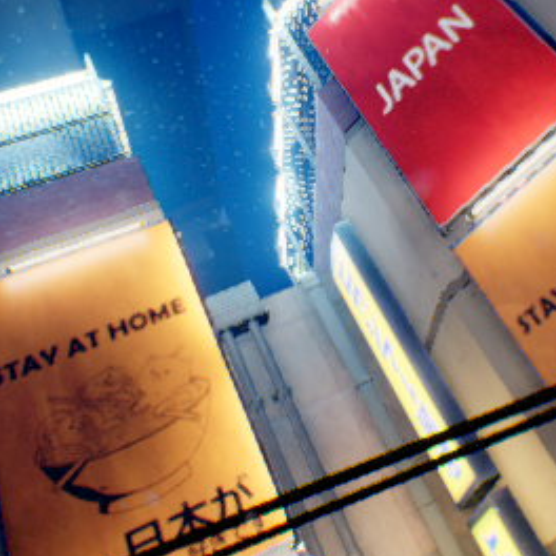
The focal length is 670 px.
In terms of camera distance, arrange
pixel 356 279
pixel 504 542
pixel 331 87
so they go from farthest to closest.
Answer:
pixel 356 279 → pixel 331 87 → pixel 504 542

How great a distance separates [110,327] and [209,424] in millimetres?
1768

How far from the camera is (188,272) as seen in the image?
902 cm

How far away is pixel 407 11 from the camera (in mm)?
9434

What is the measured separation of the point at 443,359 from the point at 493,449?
1.35 m

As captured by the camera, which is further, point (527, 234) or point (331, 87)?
point (331, 87)

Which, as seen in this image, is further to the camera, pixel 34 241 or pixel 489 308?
pixel 34 241

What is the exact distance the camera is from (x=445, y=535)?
10.8m

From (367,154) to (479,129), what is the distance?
6.44 feet

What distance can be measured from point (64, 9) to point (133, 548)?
19118mm

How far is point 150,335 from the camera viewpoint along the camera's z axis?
28.2 ft

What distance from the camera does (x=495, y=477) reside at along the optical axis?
10031 mm

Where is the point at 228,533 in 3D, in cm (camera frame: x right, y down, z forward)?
(-46, 253, 750)

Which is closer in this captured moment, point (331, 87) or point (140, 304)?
point (140, 304)

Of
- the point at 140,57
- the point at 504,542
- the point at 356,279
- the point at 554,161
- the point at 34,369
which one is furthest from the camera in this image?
the point at 140,57

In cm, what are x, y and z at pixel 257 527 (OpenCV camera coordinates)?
(-16, 248, 751)

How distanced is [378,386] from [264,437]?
2.16m

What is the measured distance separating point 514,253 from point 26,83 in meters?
18.9

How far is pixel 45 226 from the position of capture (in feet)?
31.9

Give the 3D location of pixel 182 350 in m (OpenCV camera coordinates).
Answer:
(-1.12, 0.80, 8.49)

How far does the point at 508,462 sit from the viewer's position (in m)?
9.09

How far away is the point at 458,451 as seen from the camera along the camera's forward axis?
282cm

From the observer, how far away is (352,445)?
11.7 meters
